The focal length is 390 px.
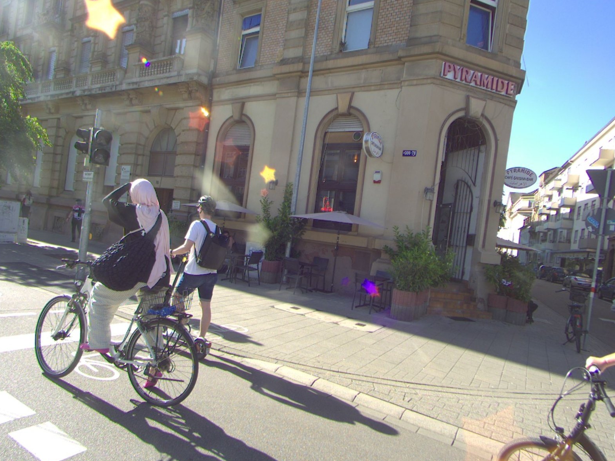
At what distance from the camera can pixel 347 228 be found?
36.2ft

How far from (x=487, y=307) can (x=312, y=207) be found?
5458 mm

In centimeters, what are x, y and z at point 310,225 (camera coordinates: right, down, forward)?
(8, -15, 1152)

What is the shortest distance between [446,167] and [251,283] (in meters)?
6.92

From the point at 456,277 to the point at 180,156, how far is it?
34.1 feet

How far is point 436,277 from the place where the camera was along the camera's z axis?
876 cm

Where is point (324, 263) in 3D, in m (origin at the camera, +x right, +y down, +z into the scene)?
(0.47, 0.91, 11.05)

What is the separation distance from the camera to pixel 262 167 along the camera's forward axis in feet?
41.3

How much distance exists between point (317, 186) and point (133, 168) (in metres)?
8.66

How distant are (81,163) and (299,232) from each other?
41.2ft

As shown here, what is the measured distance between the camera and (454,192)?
1165 centimetres

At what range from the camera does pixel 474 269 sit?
1046 cm

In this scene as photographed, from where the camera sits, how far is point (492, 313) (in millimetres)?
9985

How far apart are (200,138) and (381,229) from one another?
7.66 metres

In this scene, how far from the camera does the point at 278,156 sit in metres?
12.2

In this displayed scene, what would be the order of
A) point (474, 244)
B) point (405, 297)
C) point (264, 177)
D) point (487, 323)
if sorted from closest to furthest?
point (405, 297), point (487, 323), point (474, 244), point (264, 177)

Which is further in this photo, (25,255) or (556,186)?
(556,186)

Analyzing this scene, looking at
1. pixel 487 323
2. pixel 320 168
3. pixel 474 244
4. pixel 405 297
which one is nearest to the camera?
pixel 405 297

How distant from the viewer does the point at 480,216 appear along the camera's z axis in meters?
10.5

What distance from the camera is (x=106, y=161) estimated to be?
8.30 metres

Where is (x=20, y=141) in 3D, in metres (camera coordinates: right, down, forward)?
(-10.16, -3.02, 13.66)

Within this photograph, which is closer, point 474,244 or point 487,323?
point 487,323

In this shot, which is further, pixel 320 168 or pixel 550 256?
pixel 550 256
